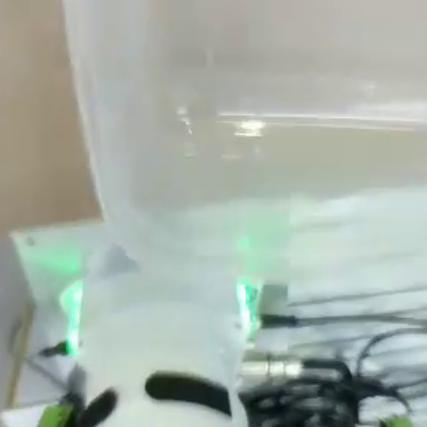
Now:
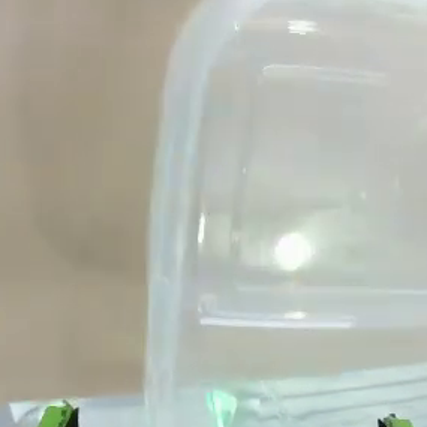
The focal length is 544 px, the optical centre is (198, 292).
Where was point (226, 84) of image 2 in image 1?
out of view
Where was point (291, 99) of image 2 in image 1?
out of view
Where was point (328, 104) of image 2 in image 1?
out of view
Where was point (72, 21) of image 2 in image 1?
out of view
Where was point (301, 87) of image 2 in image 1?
out of view
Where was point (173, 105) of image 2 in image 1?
out of view
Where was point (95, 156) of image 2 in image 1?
out of view
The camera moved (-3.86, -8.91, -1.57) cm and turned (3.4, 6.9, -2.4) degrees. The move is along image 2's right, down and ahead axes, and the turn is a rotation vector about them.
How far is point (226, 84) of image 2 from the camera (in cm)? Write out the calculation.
In image 1: out of view, so can't triangulate
Depth ≈ 22.0 cm
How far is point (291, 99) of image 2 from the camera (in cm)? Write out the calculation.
In image 1: out of view, so can't triangulate
Depth ≈ 22.8 cm
